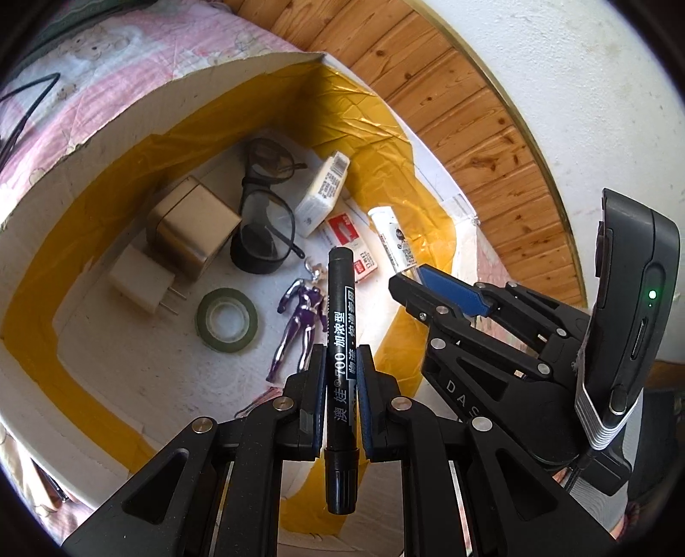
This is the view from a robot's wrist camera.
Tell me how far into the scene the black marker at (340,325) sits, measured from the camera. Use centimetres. That's 12.2 cm.
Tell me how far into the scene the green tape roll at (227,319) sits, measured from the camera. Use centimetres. That's 18.4 cm.
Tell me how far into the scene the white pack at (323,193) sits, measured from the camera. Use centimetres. That's 21.0 cm.
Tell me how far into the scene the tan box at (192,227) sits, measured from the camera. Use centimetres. That's 14.4 cm.
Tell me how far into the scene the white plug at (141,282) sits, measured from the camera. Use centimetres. That's 13.8 cm.
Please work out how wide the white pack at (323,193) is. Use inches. 1.0 in, roughly.
